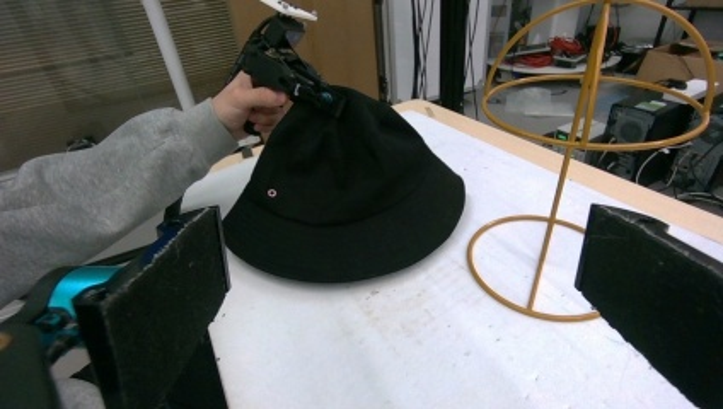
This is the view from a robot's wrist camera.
range delta pixel (551, 118) minus pixel (507, 205):
190.2 cm
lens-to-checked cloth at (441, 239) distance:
not in the image
pixel (290, 380) camera depth:
31.5 cm
the hat at (348, 190) camera depth:
43.6 cm
